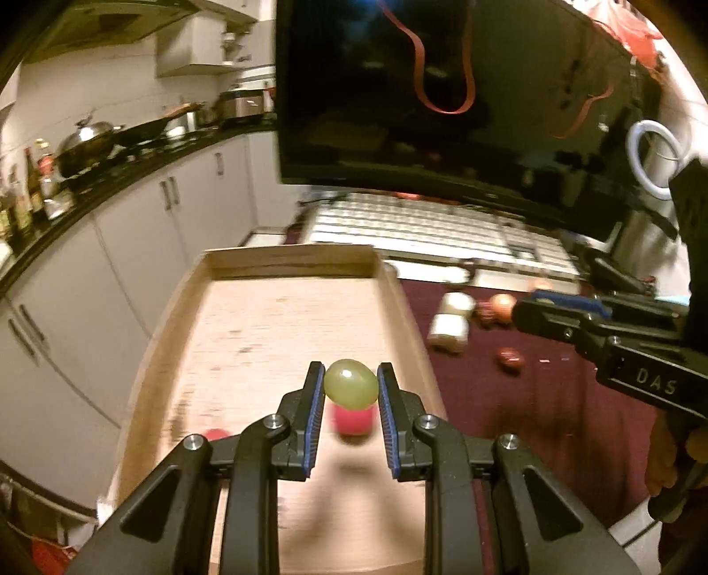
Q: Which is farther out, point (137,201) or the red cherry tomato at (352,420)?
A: point (137,201)
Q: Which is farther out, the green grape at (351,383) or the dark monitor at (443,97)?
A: dark monitor
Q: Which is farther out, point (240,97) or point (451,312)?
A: point (240,97)
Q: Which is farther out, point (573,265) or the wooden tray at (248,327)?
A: point (573,265)
